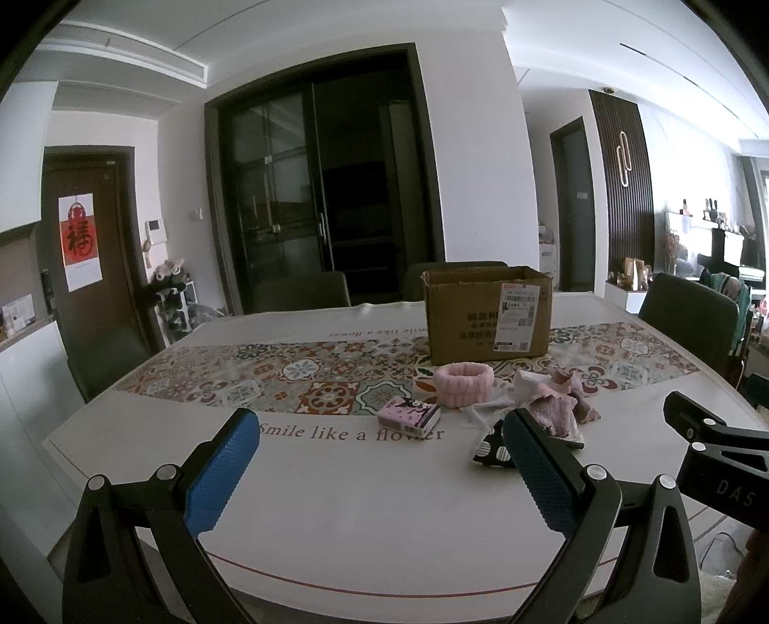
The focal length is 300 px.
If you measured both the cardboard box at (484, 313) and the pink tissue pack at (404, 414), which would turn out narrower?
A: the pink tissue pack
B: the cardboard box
A
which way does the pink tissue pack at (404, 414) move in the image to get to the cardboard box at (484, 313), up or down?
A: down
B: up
B
